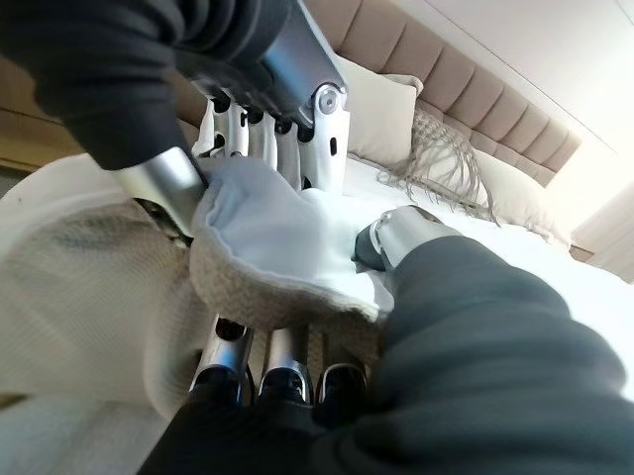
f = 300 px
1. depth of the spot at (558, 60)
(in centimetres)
134.7 centimetres
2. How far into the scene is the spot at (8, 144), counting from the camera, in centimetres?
71.8 centimetres
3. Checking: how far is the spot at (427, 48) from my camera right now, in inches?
42.4 inches
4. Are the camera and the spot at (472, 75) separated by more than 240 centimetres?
No
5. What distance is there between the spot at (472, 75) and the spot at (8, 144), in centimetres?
146.5 centimetres
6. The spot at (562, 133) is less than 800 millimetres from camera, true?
No
